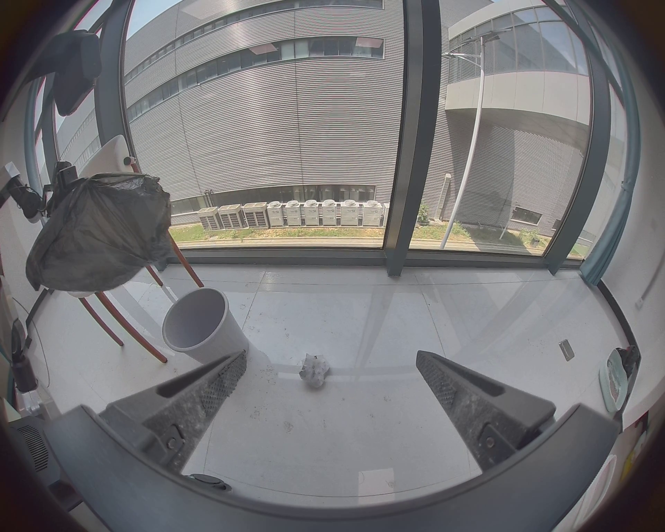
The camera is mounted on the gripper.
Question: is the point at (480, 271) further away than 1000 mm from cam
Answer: No.

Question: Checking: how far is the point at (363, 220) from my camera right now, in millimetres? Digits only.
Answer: 650

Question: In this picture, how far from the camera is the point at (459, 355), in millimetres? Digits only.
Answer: 408

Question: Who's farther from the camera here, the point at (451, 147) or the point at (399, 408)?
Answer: point at (451, 147)

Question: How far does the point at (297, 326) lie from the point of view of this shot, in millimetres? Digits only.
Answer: 505

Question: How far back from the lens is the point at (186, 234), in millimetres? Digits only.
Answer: 709

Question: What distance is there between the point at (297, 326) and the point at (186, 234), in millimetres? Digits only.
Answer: 705

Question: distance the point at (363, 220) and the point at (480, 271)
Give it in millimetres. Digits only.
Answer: 589

